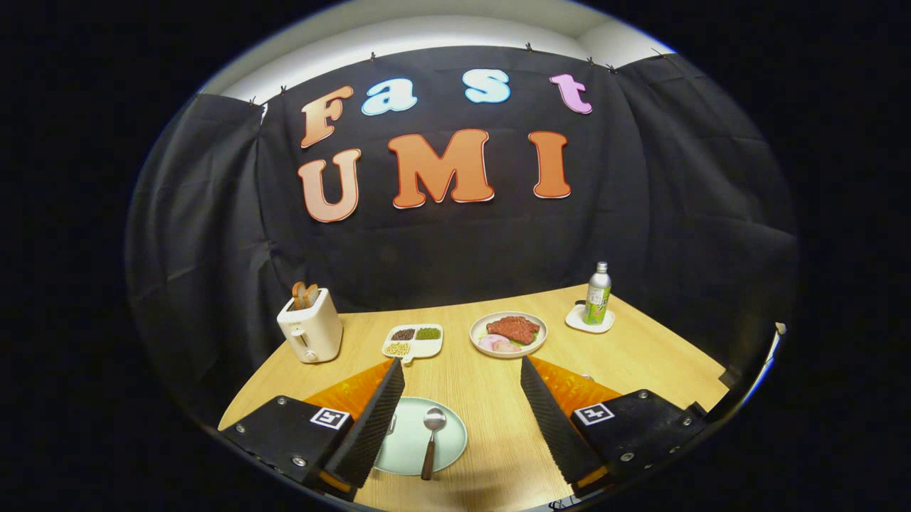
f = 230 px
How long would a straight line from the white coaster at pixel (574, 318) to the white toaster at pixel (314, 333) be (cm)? roughly 68.8cm
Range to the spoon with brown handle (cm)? roughly 31.6cm
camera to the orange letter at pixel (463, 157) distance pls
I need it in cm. roughly 76.3cm
